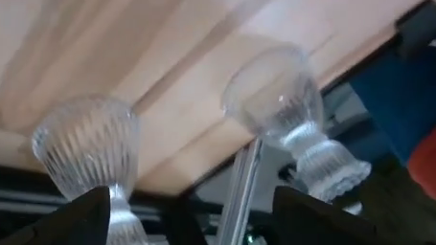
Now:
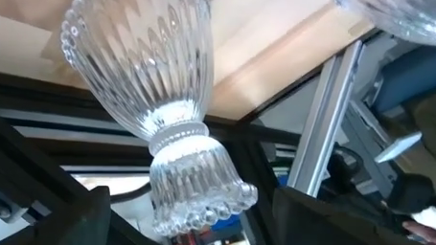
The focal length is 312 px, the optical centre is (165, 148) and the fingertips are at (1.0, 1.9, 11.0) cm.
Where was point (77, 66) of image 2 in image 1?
[41, 159]
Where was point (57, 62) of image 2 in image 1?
[28, 156]
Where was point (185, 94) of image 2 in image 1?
[112, 180]
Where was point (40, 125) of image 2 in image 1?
[10, 201]
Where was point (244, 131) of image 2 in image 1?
[183, 205]
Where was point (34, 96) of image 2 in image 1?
[8, 179]
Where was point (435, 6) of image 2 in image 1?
[278, 127]
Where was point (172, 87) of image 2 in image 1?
[102, 175]
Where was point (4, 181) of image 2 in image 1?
out of view
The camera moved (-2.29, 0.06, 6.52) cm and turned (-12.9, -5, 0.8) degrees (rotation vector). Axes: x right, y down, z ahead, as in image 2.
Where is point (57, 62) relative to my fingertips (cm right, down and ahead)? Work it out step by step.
Same point in image 1: (28, 156)
Lens distortion: small
Without the rotation = (28, 156) rotated by (12.9, 5, -0.8) degrees = (57, 88)
Shift in y = 88 − 62 = 26 px
Pixels from centre = 88 − 148 = -60 px
Depth = (focal length × move down − pixels from centre × move ahead) ÷ shift = (312 × 0.06 − (-60) × 6.52) ÷ 26 = (18.72 − (-391.2)) ÷ 26 = 409.92 ÷ 26 = 15.8 cm
Right of the camera = (x − centre x) × depth ÷ focal length = (57 − 165) × 15.8 ÷ 312 = -5.5 cm
Down from the camera = (y − centre y) × depth ÷ focal length = (62 − 148) × 15.8 ÷ 312 = -4.4 cm
From the fingertips = (right, down, depth) − fingertips = (-5.5, -4.4, 15.8) − (1.0, 1.9, 11.0) = (-6.5, -6.3, 4.8) cm
Between the fingers? no
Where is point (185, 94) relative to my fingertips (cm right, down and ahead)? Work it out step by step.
Same point in image 1: (112, 180)
Lens distortion: small
Without the rotation = (112, 180) rotated by (12.9, 5, -0.8) degrees = (140, 110)
Shift in x = 140 − 185 = -45 px
Pixels from centre = 140 − 165 = -25 px
Depth = (focal length × move right − pixels from centre × move ahead) ÷ shift = (312 × (-2.29) − (-25) × 6.52) ÷ (-45) = (-714.48 − (-163)) ÷ (-45) = -551.48 ÷ (-45) = 12.3 cm
Right of the camera = (x − centre x) × depth ÷ focal length = (185 − 165) × 12.3 ÷ 312 = 0.8 cm
Down from the camera = (y − centre y) × depth ÷ focal length = (94 − 148) × 12.3 ÷ 312 = -2.1 cm
From the fingertips = (right, down, depth) − fingertips = (0.8, -2.1, 12.3) − (1.0, 1.9, 11.0) = (-0.2, -4.0, 1.3) cm
Between the fingers? no
